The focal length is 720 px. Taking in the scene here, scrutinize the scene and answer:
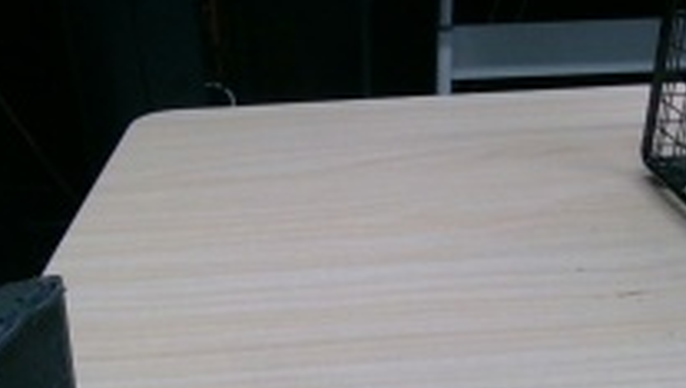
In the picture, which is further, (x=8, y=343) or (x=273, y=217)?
(x=273, y=217)

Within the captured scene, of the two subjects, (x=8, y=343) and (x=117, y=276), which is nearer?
(x=8, y=343)

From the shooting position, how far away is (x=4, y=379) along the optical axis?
71 mm

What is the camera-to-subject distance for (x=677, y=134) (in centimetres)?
40.5

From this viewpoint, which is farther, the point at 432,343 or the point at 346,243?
the point at 346,243

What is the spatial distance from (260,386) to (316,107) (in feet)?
0.91

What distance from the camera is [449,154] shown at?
15.75 inches

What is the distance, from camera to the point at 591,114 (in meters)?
0.45

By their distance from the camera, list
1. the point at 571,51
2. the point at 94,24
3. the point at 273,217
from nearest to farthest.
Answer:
the point at 273,217 → the point at 94,24 → the point at 571,51

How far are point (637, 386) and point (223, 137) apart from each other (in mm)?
293

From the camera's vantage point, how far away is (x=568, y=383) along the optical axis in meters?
0.22

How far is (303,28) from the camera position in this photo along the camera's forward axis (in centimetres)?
189.9

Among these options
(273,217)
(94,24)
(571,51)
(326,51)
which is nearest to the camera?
(273,217)

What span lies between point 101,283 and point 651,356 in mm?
213

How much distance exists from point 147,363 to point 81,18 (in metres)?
1.33

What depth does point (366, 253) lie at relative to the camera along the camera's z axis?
30.6 cm

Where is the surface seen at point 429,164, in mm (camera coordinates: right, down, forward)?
(47, -16, 392)

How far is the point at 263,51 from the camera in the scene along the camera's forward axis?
1.92 m

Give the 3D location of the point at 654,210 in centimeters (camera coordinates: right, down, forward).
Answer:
(14.4, 0.8, 32.8)

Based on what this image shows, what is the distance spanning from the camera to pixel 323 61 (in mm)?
1936

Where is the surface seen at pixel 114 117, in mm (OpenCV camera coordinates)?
(-475, -156, 1527)

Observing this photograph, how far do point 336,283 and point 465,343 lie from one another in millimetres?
62

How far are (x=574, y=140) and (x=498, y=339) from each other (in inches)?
7.87
